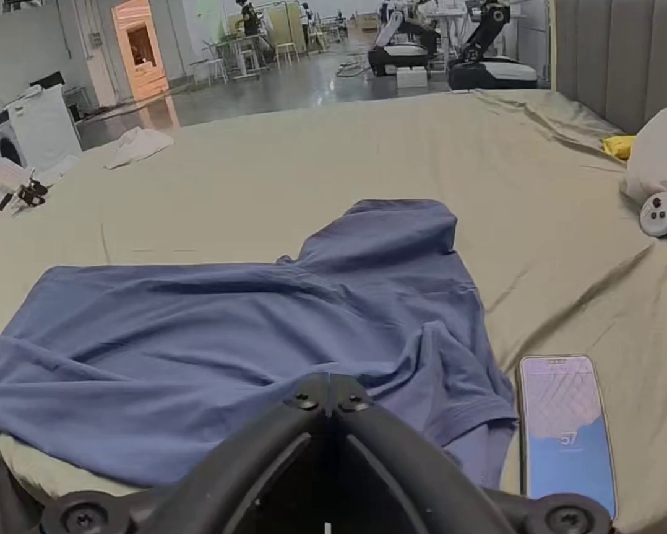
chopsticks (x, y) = chopsticks not visible
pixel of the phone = (566, 429)
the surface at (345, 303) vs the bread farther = bread not visible
